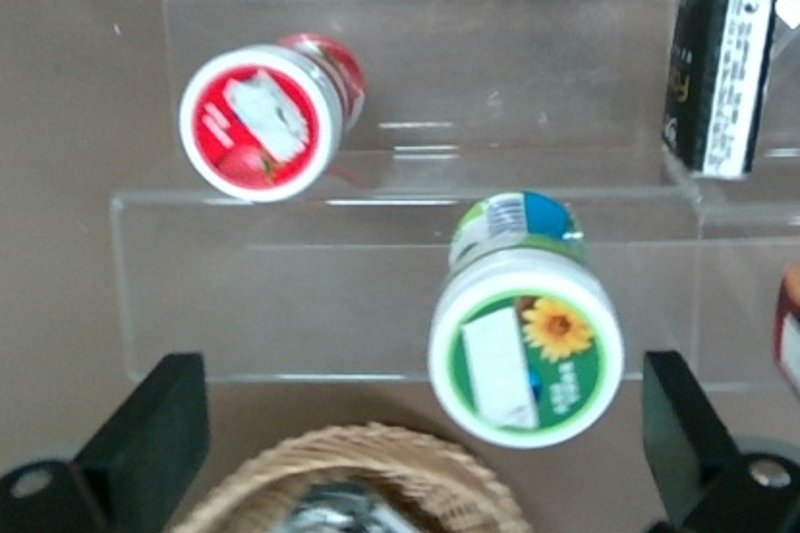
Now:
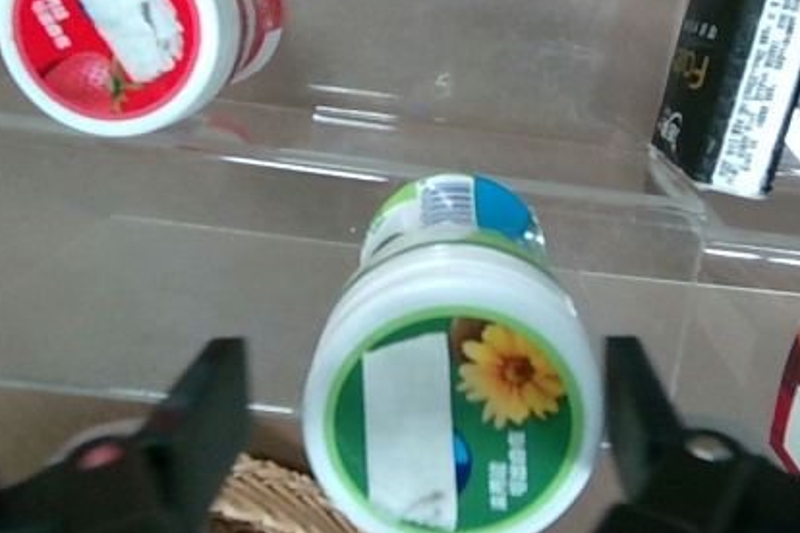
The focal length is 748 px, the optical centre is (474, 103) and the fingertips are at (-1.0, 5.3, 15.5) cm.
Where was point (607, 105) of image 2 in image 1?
[623, 113]
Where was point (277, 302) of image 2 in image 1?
[395, 298]
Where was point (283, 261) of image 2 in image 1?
[393, 269]
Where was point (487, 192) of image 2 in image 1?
[534, 203]
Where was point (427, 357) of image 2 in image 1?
[503, 324]
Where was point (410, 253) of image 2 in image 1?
[484, 259]
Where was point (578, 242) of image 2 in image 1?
[607, 229]
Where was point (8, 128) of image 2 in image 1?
[194, 202]
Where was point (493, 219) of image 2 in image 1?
[539, 225]
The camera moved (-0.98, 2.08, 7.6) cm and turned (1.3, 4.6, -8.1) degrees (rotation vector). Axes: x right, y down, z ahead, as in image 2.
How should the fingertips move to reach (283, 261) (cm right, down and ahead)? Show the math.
Same point in image 1: (393, 269)
Lens distortion: small
Corrected for the turn = (393, 269) rotated by (-1.3, -4.6, 8.1) degrees = (307, 272)
Shift in x = 307 − 283 = 24 px
Pixels from centre = 307 − 474 = -167 px
Depth = (focal length × move right − pixels from centre × move ahead) ÷ shift = (748 × (-0.98) − (-167) × 7.6) ÷ 24 = (-733.04 − (-1269.2)) ÷ 24 = 536.16 ÷ 24 = 22.3 cm
Right of the camera = (x − centre x) × depth ÷ focal length = (283 − 474) × 22.3 ÷ 748 = -5.7 cm
Down from the camera = (y − centre y) × depth ÷ focal length = (261 − 103) × 22.3 ÷ 748 = 4.7 cm
Offset = (right, down, depth) − fingertips = (-5.7, 4.7, 22.3) − (-1.0, 5.3, 15.5) = (-4.7, -0.6, 6.8) cm
Would closing now pinch that exact spot? no
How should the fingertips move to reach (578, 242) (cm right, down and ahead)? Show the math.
Same point in image 1: (607, 229)
Lens distortion: small
Corrected for the turn = (607, 229) rotated by (-1.3, -4.6, 8.1) degrees = (526, 258)
Shift in x = 526 − 578 = -52 px
Pixels from centre = 526 − 474 = 52 px
Depth = (focal length × move right − pixels from centre × move ahead) ÷ shift = (748 × (-0.98) − 52 × 7.6) ÷ (-52) = (-733.04 − 395.2) ÷ (-52) = -1128.24 ÷ (-52) = 21.7 cm
Right of the camera = (x − centre x) × depth ÷ focal length = (578 − 474) × 21.7 ÷ 748 = 3.0 cm
Down from the camera = (y − centre y) × depth ÷ focal length = (242 − 103) × 21.7 ÷ 748 = 4.0 cm
Offset = (right, down, depth) − fingertips = (3.0, 4.0, 21.7) − (-1.0, 5.3, 15.5) = (4.0, -1.3, 6.2) cm
Would closing now pinch that exact spot? no
